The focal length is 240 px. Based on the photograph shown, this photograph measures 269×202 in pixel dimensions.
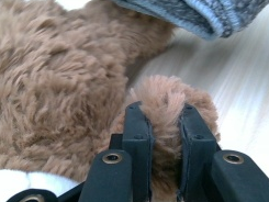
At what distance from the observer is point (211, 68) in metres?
0.23

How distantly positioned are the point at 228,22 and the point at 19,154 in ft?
0.47

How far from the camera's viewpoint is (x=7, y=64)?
13.8cm

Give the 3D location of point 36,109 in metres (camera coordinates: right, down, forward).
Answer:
(-0.050, 0.004, 0.123)

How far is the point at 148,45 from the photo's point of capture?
0.745ft

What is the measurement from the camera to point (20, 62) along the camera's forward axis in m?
0.14

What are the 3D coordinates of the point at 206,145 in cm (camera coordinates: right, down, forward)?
(2.4, 1.4, 7.6)

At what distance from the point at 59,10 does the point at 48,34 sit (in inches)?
1.22

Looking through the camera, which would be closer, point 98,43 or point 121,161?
point 121,161

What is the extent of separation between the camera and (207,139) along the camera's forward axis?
3.01 inches

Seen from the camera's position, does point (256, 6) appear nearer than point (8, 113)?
No

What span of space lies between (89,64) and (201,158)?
0.11 m

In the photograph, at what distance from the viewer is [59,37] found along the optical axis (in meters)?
0.17

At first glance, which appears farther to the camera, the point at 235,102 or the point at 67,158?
the point at 235,102

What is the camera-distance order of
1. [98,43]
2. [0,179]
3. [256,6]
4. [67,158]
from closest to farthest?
[0,179], [67,158], [256,6], [98,43]

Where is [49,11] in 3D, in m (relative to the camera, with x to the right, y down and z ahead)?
(-0.061, -0.065, 0.176)

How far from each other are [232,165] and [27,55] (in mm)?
131

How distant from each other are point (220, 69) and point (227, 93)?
30 millimetres

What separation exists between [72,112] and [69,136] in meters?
0.01

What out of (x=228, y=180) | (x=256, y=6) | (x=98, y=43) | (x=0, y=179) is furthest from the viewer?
(x=98, y=43)

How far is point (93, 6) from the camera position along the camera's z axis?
0.20 meters

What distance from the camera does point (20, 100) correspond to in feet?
0.41

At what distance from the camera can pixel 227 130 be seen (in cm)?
18.3
